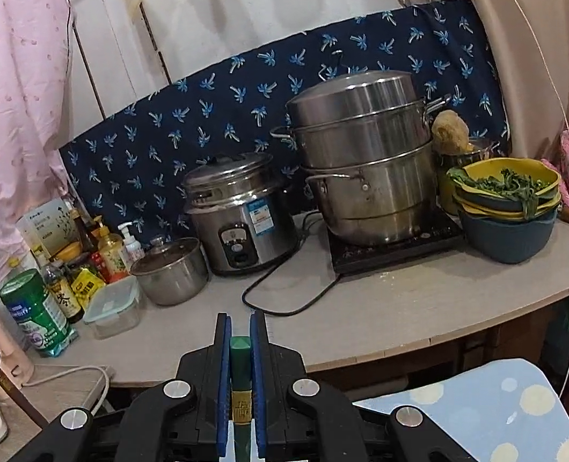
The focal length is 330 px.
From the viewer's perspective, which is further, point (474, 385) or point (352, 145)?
point (352, 145)

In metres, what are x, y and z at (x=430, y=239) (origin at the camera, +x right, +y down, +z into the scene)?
(0.295, 0.014, 0.623)

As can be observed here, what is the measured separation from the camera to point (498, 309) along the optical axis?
43.9cm

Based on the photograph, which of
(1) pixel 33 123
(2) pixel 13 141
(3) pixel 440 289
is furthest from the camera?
(1) pixel 33 123

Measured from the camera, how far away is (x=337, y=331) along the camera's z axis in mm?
524

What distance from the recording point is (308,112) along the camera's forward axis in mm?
594

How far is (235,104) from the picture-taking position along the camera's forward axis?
2.951 ft

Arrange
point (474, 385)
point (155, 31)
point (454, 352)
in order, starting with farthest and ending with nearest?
point (155, 31) > point (454, 352) > point (474, 385)

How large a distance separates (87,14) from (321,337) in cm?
129.3

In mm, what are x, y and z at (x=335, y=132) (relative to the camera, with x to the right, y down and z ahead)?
(93, -175, 573)

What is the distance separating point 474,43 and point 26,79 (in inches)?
54.48

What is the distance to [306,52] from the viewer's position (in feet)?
2.734

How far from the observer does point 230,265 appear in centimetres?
77.3

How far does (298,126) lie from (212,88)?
1.278ft

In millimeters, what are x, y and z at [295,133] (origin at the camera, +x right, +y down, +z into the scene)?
(25, -199, 661)

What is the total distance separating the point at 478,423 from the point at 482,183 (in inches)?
18.06

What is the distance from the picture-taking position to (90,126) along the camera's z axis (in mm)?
1036

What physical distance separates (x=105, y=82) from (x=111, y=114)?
0.416 feet

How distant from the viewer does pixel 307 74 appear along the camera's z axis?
85.8 cm

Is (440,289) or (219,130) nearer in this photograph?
(440,289)

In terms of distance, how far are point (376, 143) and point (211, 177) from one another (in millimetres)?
361

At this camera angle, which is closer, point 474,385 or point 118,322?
point 474,385

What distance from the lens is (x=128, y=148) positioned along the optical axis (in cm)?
97.2
